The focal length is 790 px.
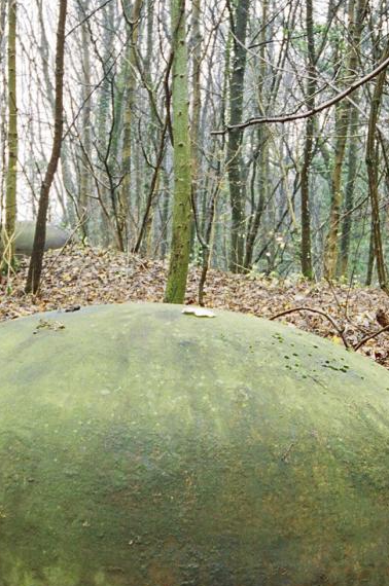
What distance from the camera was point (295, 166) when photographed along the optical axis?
11645 millimetres

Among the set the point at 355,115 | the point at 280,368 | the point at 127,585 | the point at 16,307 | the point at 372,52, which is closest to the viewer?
the point at 127,585

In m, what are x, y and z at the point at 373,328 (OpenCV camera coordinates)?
(1.41, 0.30, 6.42)

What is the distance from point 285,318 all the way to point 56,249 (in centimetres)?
744

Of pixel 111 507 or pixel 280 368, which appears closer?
pixel 111 507

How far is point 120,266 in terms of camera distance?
11.9 meters

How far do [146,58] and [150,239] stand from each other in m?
4.06

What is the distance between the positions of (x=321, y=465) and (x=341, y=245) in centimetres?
1621

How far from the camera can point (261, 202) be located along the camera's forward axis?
1480cm

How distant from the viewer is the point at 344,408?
2.79 meters

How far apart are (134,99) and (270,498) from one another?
15.4m

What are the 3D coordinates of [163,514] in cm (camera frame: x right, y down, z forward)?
(-10, 68, 238)

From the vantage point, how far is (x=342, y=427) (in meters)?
2.70

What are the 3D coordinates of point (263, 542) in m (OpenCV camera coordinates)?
(0.21, 0.77, 2.41)

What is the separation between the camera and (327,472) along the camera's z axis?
2.57m

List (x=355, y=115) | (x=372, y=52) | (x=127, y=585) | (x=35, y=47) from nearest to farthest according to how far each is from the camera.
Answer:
(x=127, y=585), (x=372, y=52), (x=355, y=115), (x=35, y=47)

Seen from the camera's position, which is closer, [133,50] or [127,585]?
[127,585]

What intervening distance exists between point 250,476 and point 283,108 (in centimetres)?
1164

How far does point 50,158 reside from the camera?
8.04 m

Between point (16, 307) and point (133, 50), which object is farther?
point (133, 50)

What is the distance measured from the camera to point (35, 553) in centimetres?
238

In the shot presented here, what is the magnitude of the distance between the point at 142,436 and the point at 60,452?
0.88 ft

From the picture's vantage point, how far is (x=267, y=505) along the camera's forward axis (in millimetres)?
2451
